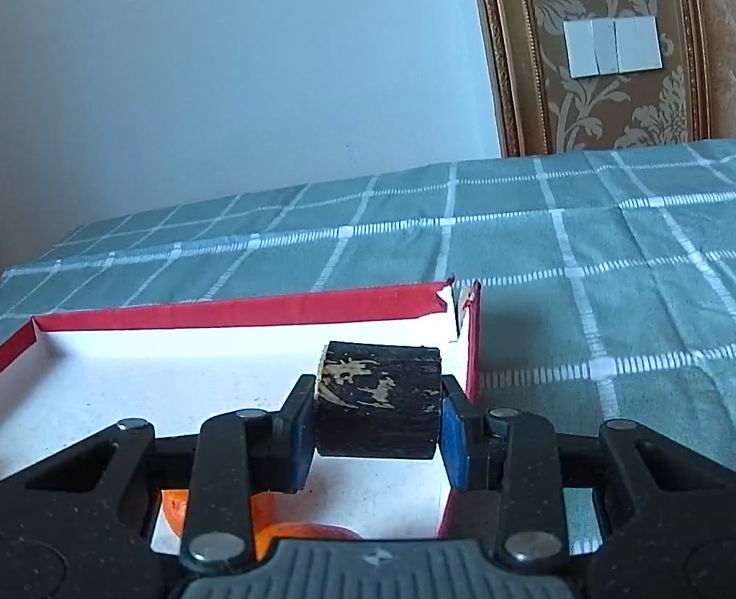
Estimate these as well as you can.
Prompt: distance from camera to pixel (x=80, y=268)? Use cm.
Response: ~54.5cm

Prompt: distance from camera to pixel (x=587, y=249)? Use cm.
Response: ~35.7cm

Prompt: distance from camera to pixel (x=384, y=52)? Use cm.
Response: ~76.6cm

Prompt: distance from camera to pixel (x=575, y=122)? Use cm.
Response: ~76.7cm

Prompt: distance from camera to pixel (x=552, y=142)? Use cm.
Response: ~78.0cm

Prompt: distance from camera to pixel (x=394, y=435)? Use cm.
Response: ~12.2cm

